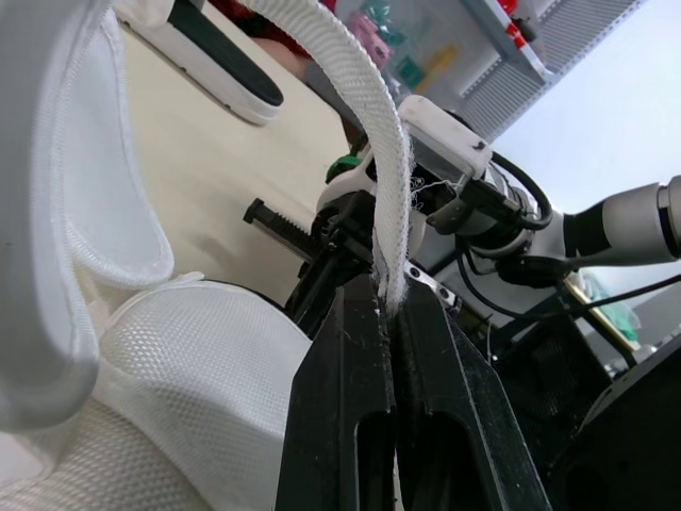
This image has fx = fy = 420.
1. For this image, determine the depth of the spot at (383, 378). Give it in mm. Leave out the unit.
60
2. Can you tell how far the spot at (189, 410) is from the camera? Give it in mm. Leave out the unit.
88
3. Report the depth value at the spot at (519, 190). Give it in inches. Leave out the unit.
9.4
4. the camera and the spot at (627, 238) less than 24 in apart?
Yes.
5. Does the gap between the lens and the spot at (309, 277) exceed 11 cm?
Yes.
